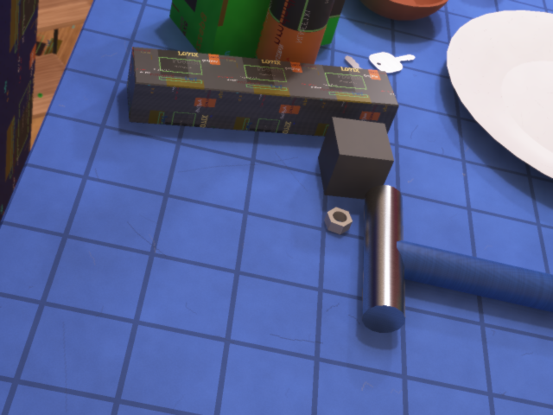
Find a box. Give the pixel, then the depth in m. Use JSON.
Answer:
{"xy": [252, 92], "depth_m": 0.657}

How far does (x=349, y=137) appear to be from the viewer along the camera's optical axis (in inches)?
25.22

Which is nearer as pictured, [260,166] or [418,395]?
[418,395]

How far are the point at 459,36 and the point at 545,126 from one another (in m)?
0.113

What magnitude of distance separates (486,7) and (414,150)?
0.870ft

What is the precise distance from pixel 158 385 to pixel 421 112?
35.3cm

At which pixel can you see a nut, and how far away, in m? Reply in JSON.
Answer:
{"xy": [338, 216], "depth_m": 0.635}

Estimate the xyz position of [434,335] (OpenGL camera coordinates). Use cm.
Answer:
(10.1, -8.2, -58.2)

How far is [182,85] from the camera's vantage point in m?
0.644

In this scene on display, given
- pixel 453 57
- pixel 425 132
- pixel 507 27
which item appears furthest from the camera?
pixel 507 27

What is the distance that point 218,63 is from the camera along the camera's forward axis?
0.672 metres

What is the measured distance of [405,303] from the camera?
1.957 feet

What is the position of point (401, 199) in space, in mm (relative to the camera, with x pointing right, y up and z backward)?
(87, 6, -636)

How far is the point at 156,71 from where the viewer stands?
648 millimetres

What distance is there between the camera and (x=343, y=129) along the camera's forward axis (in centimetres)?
64.6

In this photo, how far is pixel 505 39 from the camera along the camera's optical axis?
0.842 meters

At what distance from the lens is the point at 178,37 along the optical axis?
747mm

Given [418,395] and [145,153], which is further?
[145,153]

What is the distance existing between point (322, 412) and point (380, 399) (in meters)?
0.039
